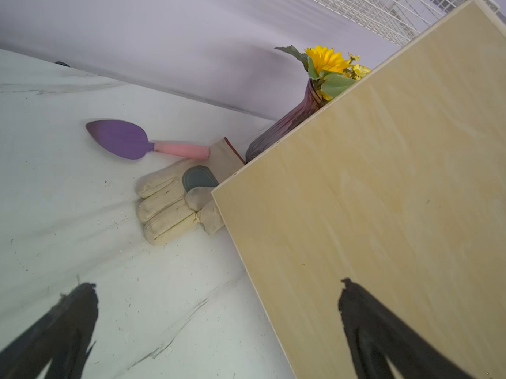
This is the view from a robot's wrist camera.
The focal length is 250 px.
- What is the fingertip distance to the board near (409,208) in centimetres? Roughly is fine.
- 19 centimetres.
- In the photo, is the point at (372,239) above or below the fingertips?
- Above.
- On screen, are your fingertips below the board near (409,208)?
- Yes.
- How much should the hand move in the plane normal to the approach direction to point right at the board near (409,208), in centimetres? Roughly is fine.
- 15 centimetres to the right; 4 centimetres down.
